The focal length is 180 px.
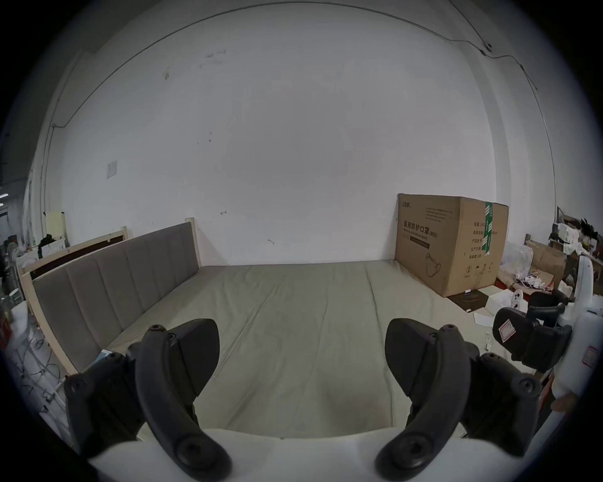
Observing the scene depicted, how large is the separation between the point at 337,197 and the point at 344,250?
0.37 metres

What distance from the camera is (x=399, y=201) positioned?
1.16m

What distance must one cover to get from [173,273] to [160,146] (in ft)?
3.49

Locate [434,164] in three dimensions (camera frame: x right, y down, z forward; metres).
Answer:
(1.057, -0.619, 1.078)

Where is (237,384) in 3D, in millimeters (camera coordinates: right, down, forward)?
(-173, 382, 358)

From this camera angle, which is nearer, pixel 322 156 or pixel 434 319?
pixel 434 319

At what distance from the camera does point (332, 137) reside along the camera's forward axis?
1.06 meters

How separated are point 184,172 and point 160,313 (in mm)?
1006

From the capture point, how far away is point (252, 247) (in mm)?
1238

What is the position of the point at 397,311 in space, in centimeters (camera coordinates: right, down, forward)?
(40.0, 29.2, 64.1)

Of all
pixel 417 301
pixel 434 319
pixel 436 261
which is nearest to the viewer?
pixel 434 319

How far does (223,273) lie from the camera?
110.1 cm

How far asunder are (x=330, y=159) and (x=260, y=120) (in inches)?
22.00

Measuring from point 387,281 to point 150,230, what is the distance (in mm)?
1853

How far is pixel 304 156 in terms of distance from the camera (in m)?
1.09

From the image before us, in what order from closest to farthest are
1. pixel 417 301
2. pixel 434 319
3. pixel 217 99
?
pixel 434 319
pixel 417 301
pixel 217 99

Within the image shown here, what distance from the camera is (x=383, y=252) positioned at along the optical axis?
125.9 centimetres

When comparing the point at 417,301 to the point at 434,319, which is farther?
the point at 417,301

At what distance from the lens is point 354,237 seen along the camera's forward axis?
1.23 metres

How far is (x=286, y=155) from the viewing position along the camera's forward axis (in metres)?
1.09

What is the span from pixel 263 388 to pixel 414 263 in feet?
3.49

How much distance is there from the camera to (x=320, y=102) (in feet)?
3.26

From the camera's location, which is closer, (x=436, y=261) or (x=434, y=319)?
(x=434, y=319)
